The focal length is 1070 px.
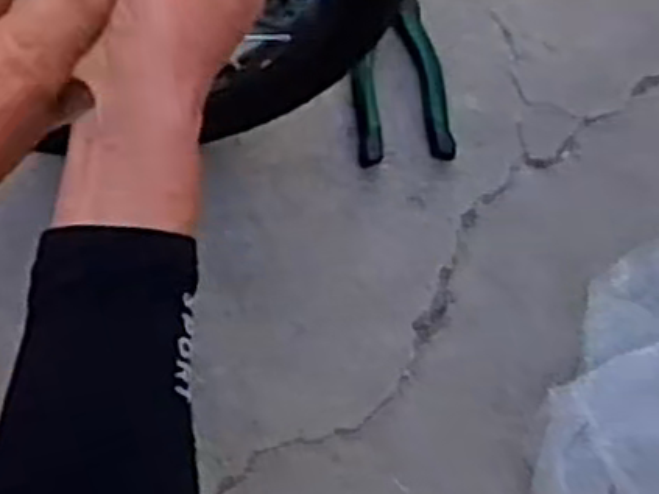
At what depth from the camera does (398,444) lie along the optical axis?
2.512 feet

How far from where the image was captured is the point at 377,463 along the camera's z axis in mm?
761

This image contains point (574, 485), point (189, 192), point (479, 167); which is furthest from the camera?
point (479, 167)

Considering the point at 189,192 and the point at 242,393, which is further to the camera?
the point at 242,393

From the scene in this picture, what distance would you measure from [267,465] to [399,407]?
10.4cm

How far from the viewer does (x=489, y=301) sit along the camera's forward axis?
78.4 centimetres

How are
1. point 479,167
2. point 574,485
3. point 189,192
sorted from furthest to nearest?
point 479,167
point 574,485
point 189,192

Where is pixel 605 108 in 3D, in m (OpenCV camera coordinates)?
(0.209, -0.105, 0.815)

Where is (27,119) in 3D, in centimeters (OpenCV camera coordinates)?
(-6.7, -2.8, 23.7)

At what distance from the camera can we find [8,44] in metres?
0.233

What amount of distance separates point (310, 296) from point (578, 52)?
0.902 ft

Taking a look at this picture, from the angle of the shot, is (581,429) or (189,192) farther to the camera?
(581,429)

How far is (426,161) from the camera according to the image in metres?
0.787

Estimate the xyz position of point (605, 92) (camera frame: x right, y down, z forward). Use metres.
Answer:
(0.210, -0.117, 0.816)

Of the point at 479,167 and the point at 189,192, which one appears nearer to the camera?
the point at 189,192

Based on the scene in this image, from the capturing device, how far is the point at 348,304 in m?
0.773

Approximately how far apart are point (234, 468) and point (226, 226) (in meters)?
0.174

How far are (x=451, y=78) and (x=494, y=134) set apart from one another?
0.179 ft

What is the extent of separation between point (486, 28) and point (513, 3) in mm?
29

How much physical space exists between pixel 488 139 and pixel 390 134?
0.078 metres

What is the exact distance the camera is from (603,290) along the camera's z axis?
2.516 feet

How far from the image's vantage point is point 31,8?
0.240m

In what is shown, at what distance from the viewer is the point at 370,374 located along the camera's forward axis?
2.532 feet
